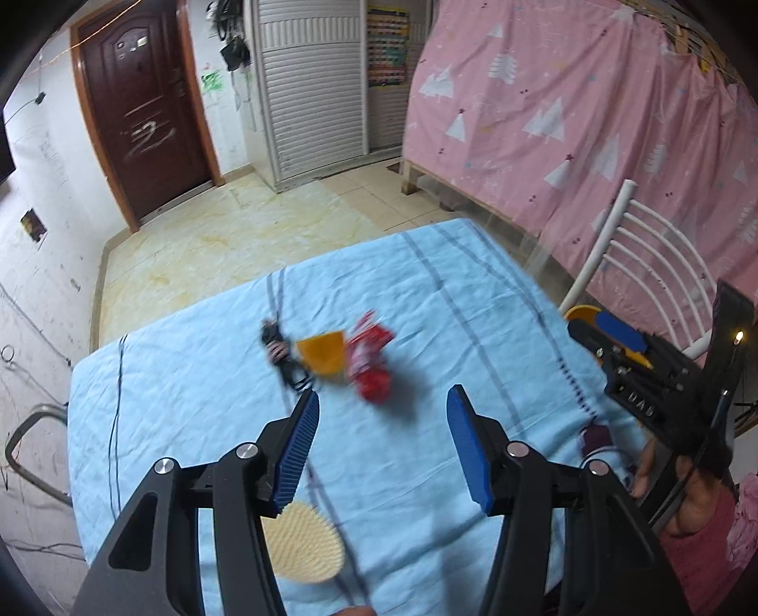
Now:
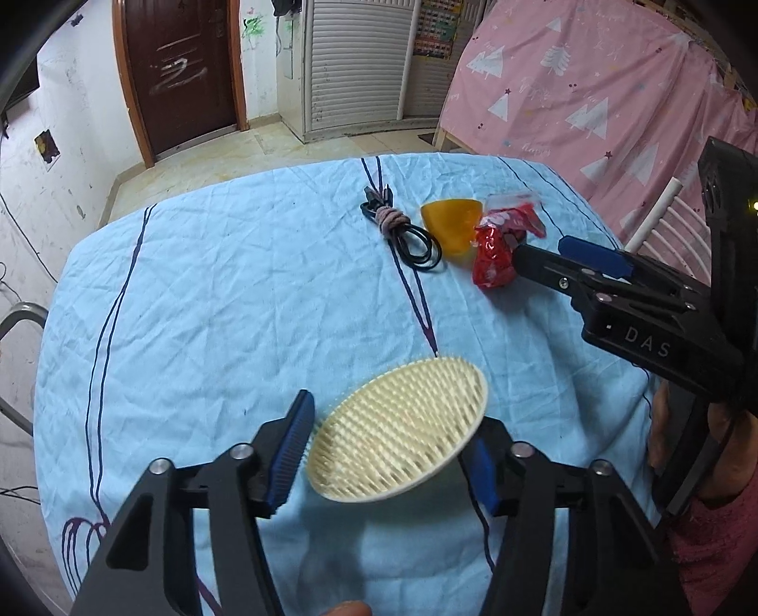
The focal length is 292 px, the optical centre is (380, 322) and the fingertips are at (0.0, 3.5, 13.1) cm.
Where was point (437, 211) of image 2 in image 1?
[307, 346]
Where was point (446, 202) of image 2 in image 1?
[312, 338]
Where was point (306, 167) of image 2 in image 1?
[225, 296]
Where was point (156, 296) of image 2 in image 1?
[139, 421]
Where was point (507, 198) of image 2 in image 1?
[360, 326]
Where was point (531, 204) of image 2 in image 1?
[379, 327]
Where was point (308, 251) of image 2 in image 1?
[225, 386]
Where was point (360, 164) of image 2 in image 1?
[265, 286]
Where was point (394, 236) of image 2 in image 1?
[280, 367]
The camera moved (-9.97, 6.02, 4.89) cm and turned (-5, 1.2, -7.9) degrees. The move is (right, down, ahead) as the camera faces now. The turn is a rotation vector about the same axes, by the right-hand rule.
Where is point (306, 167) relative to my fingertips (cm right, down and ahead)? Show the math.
Same point in image 1: (225, 296)
Lens distortion: too large to triangulate
Estimated depth ~ 22.3 cm
Right of the camera ~ -6.5 cm
Down from the camera ~ -13.5 cm
From the fingertips = (right, down, depth) - fingertips = (-6.5, -13.5, 22.3) - (0.0, 3.5, 13.1) = (-6.5, -17.0, 9.2) cm
Is that point where the fingertips would close? no
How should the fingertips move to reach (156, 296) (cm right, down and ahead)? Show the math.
Same point in image 1: (139, 421)
Lens distortion: too large to triangulate
Estimated depth ~ 14.5 cm
Right of the camera ~ -14.3 cm
Down from the camera ~ -1.7 cm
From the fingertips = (right, down, depth) - fingertips = (-14.3, -1.7, 14.5) - (0.0, 3.5, 13.1) = (-14.3, -5.2, 1.4) cm
Is that point where the fingertips would close? no
